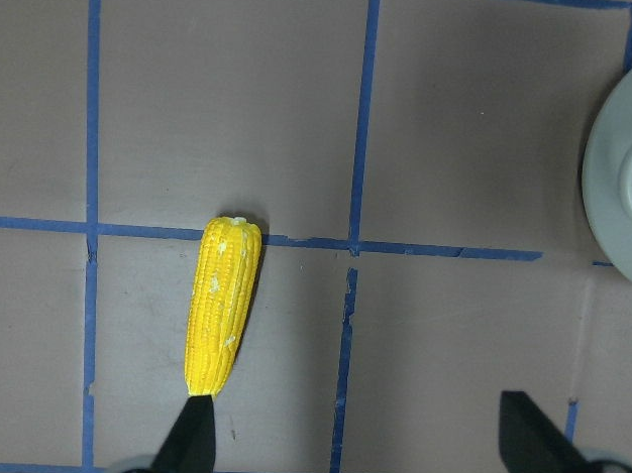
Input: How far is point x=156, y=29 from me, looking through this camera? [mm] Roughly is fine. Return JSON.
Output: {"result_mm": 404}
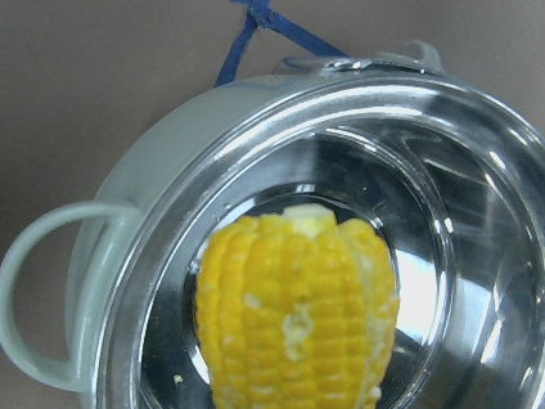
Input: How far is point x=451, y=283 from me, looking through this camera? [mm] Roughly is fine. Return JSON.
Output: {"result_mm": 349}
